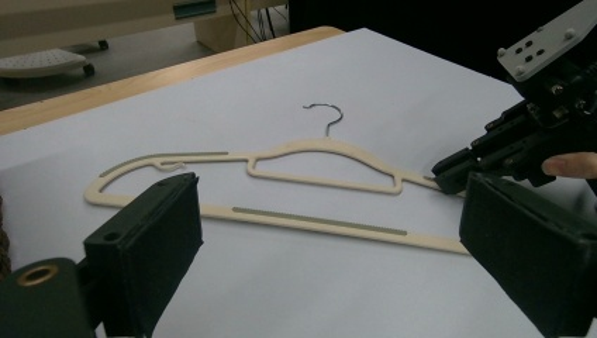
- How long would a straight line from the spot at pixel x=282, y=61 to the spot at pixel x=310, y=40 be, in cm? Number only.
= 16
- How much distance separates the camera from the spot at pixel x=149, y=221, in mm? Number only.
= 70
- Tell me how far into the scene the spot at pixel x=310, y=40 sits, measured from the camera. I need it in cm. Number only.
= 62
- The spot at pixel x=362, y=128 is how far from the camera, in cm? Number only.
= 37
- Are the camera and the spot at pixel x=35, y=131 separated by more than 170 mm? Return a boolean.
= true
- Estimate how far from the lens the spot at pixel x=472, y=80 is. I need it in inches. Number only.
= 19
